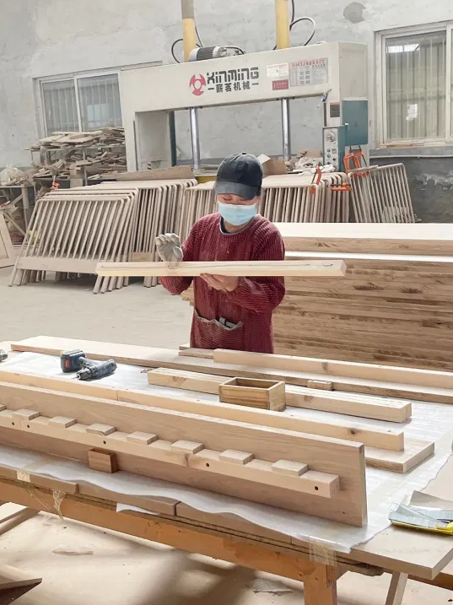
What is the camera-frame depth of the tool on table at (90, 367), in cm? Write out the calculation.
Opposite edges: (60, 359), (113, 373)
True size across the view ≈ 21.0 cm
Size in the image = √((113 - 60)² + (373 - 359)²) = 55 px
Focal length ≈ 800 px
Distance = focal length × true size / size in the image = 800 × 21.0 / 55 = 305.5 cm
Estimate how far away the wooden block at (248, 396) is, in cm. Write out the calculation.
Opposite edges: (218, 391), (285, 396)
True size across the view ≈ 21.1 cm
Size in the image = √((285 - 218)² + (396 - 391)²) = 67 px
Distance = focal length × true size / size in the image = 800 × 21.1 / 67 = 251.9 cm
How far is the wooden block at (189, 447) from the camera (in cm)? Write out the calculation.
Opposite edges: (171, 443), (202, 450)
True size across the view ≈ 8.3 cm
Size in the image = √((202 - 171)² + (450 - 443)²) = 32 px
Distance = focal length × true size / size in the image = 800 × 8.3 / 32 = 207.5 cm
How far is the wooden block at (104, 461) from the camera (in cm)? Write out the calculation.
Opposite edges: (87, 458), (118, 464)
True size across the view ≈ 8.9 cm
Size in the image = √((118 - 87)² + (464 - 458)²) = 32 px
Distance = focal length × true size / size in the image = 800 × 8.9 / 32 = 222.5 cm
